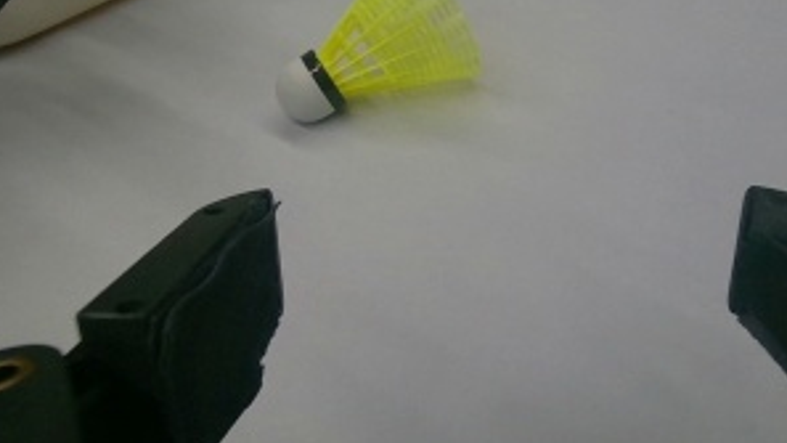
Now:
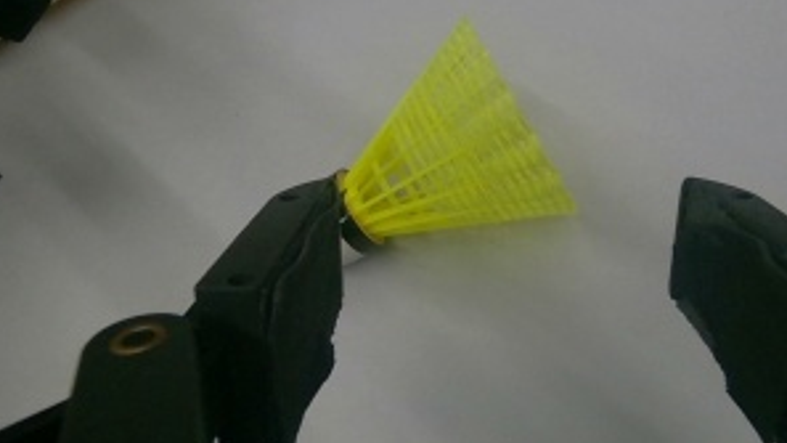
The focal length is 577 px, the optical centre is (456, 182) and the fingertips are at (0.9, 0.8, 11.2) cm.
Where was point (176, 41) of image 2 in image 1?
[176, 31]
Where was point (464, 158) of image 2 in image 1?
[413, 30]
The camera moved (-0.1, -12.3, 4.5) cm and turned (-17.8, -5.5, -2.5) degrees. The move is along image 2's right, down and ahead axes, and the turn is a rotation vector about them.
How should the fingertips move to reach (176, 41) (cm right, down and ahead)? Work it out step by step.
In image 1: (176, 31)
Lens distortion: small
Without the rotation = (176, 31) rotated by (17.8, 5.5, 2.5) degrees = (219, -186)
Parallax in y = -186 - 41 = -227 px
Pixels from centre = -186 - 182 = -368 px
Depth = (focal length * move down - pixels from centre * move ahead) / parallax = (577 * (-12.3) - (-368) * 4.5) / (-227) = (-7097.1 - (-1656)) / (-227) = -5441.1 / (-227) = 24.0 cm
Right of the camera = (x - centre x) * depth / focal length = (176 - 456) * 24.0 / 577 = -11.6 cm
Down from the camera = (y - centre y) * depth / focal length = (41 - 182) * 24.0 / 577 = -5.9 cm
From the fingertips = (right, down, depth) - fingertips = (-11.6, -5.9, 24.0) - (0.9, 0.8, 11.2) = (-12.5, -6.7, 12.8) cm
Between the fingers? no
